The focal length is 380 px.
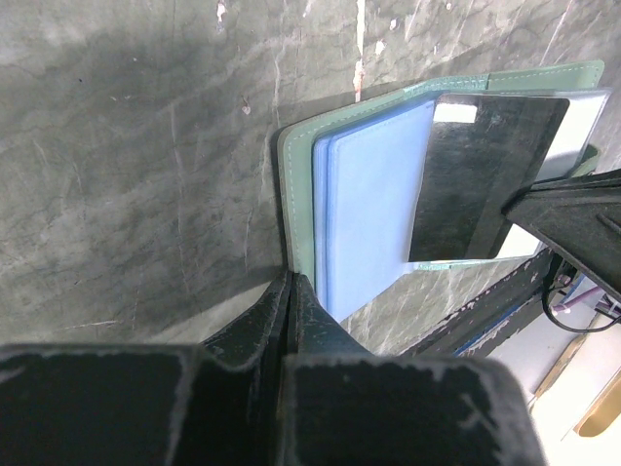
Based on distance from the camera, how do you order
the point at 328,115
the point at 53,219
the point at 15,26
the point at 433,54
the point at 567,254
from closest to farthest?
the point at 15,26
the point at 53,219
the point at 328,115
the point at 433,54
the point at 567,254

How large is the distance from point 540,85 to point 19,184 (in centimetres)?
20.6

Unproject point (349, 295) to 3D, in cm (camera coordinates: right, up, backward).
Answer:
(1.8, -2.9, -17.5)

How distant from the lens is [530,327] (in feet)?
1.484

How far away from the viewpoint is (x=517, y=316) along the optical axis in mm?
386

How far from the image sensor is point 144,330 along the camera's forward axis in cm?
12.9

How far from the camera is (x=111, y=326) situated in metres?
0.121

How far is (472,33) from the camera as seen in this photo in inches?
6.16

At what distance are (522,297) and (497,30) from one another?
28.8 centimetres

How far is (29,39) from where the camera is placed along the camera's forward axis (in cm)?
7.8

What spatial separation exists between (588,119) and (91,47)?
18.0 cm

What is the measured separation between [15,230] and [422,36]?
144mm

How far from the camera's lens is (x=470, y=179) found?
6.73 inches

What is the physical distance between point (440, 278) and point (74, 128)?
21.8 cm

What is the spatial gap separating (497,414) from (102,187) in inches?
4.03

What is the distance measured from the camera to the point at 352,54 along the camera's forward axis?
0.416ft

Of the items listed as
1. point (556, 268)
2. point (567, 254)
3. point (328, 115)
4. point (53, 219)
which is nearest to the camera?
point (53, 219)

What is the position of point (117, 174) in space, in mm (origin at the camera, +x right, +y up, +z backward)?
(-51, 15, -101)

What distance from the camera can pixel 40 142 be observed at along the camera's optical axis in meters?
0.087

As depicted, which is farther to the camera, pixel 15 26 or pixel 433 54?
pixel 433 54

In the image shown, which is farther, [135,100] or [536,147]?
[536,147]

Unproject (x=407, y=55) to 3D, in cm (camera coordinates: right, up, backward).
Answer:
(3.6, 6.6, -14.1)

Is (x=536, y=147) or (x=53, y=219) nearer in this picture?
(x=53, y=219)
